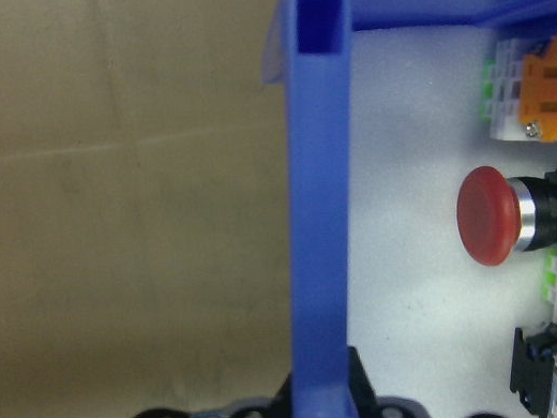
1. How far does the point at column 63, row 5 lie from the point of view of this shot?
The distance from the camera to the point at column 63, row 5 is 0.339 m.
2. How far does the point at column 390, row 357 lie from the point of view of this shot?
The distance from the camera to the point at column 390, row 357 is 0.266 m.
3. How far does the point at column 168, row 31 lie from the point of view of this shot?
The distance from the camera to the point at column 168, row 31 is 0.345 m.
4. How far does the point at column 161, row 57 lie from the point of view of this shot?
The distance from the camera to the point at column 161, row 57 is 0.349 m.
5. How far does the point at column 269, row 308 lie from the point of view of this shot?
The distance from the camera to the point at column 269, row 308 is 0.394 m.
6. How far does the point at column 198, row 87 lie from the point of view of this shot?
The distance from the camera to the point at column 198, row 87 is 0.354 m.
